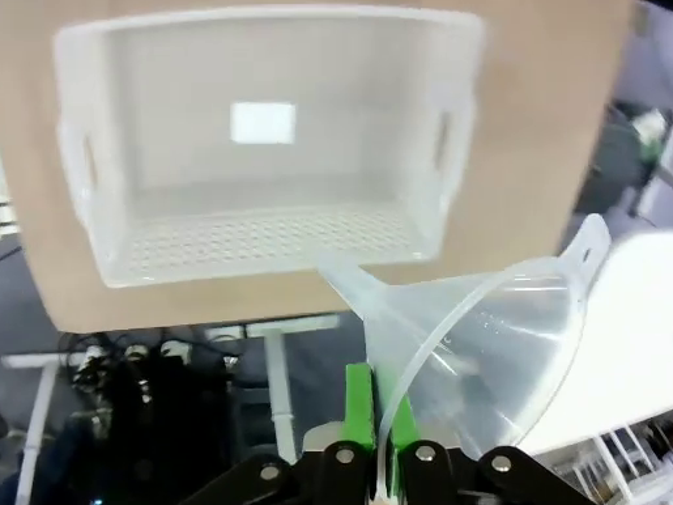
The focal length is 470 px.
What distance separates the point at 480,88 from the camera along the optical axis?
15.66 inches

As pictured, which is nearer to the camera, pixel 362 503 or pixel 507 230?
pixel 362 503

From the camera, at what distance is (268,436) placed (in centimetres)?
175.0

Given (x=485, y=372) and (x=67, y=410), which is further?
(x=67, y=410)

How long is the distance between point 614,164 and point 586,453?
9.178ft

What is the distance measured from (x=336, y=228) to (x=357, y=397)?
0.315 m

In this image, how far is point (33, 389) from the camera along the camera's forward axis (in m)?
1.673

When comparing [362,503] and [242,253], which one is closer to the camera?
[362,503]

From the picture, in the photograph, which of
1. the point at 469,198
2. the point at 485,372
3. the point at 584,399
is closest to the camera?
the point at 485,372

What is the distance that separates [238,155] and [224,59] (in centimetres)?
8.6

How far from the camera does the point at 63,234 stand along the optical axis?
1.335 feet

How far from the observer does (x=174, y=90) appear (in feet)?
1.163

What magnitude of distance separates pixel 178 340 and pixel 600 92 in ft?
5.302

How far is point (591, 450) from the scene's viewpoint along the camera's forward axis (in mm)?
2908

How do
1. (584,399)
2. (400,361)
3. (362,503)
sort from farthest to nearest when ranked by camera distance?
(584,399) > (400,361) > (362,503)

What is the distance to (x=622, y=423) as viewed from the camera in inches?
37.11

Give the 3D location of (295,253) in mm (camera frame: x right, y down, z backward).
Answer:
(-34, 0, -401)

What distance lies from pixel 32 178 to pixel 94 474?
186.3 cm

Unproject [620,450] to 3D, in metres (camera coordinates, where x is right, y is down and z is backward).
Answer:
(2.129, 1.474, -2.897)

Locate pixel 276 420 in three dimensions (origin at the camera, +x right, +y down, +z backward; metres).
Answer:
(-0.191, 0.520, -1.405)

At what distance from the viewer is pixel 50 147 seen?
0.354 m

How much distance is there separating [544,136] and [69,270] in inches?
19.63

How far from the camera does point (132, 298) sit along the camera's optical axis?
0.470 m
